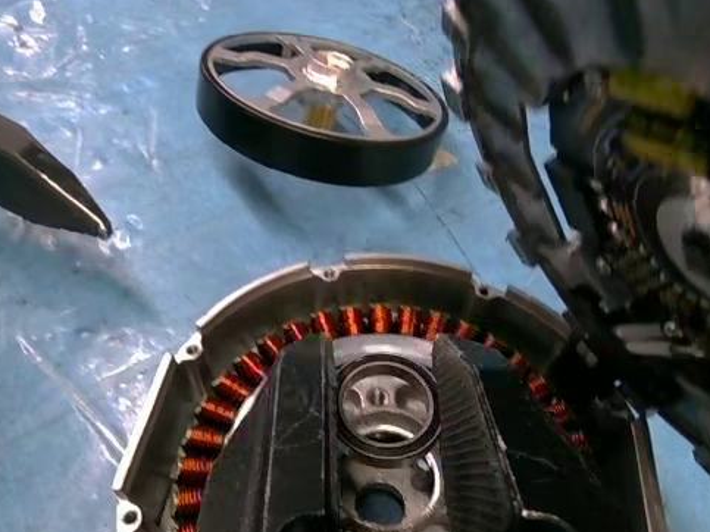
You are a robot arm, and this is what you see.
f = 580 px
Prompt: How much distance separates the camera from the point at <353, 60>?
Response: Looks like 202 millimetres.

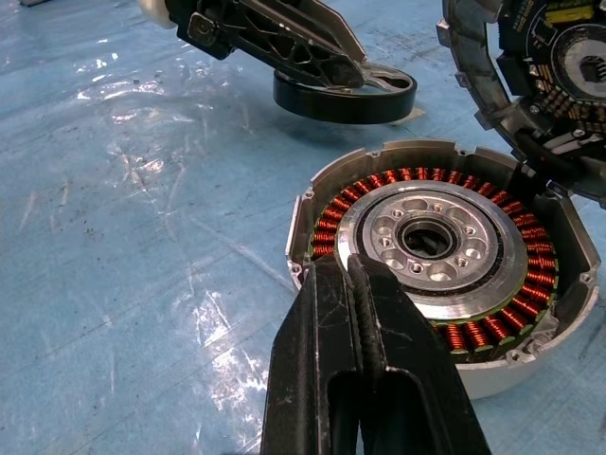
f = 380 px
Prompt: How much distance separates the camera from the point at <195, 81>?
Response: Looks like 295 millimetres.

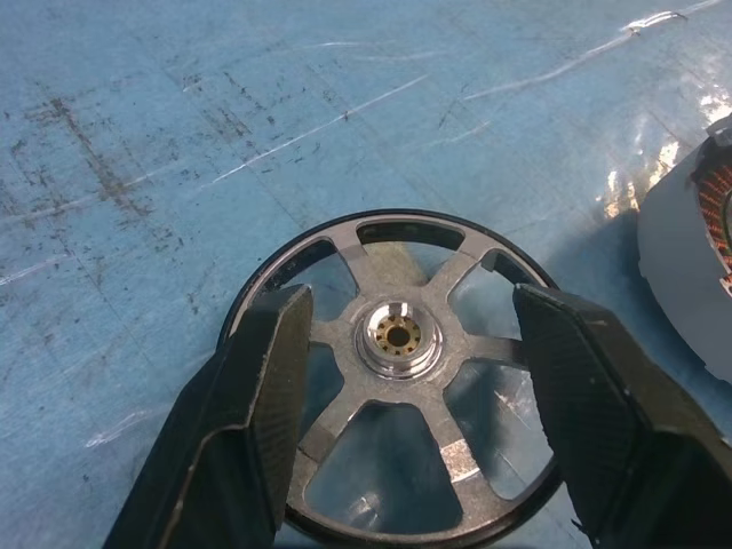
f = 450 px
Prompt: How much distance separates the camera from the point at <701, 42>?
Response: Looks like 230 millimetres.

